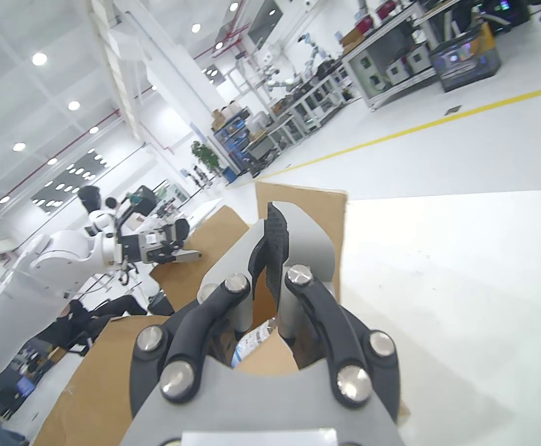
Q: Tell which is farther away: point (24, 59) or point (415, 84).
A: point (24, 59)
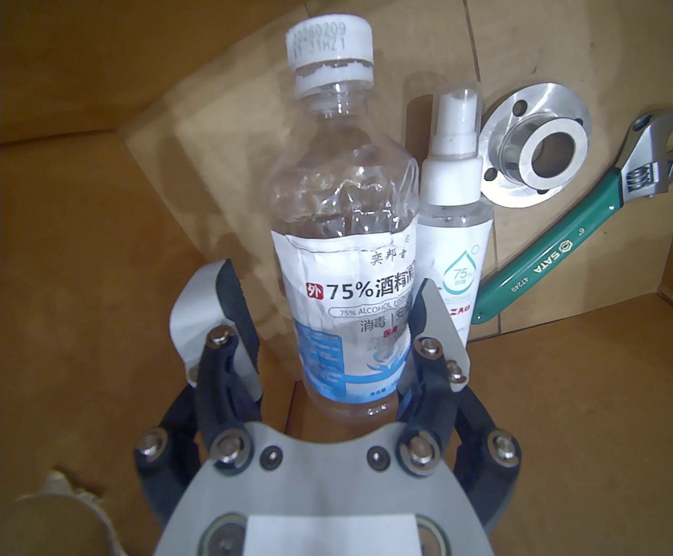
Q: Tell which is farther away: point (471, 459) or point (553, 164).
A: point (553, 164)
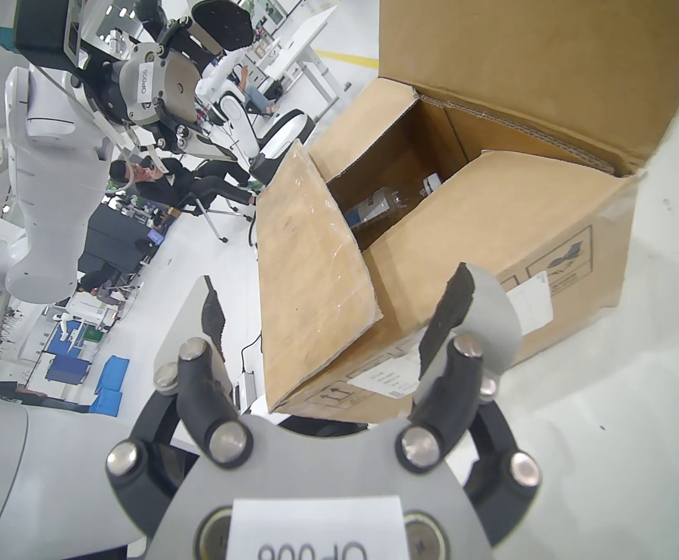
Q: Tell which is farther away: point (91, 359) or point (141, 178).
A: point (91, 359)
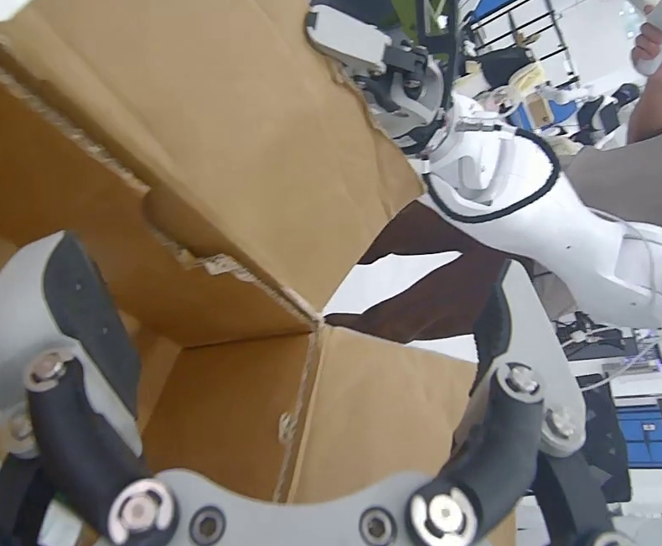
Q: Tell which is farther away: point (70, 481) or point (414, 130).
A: point (414, 130)
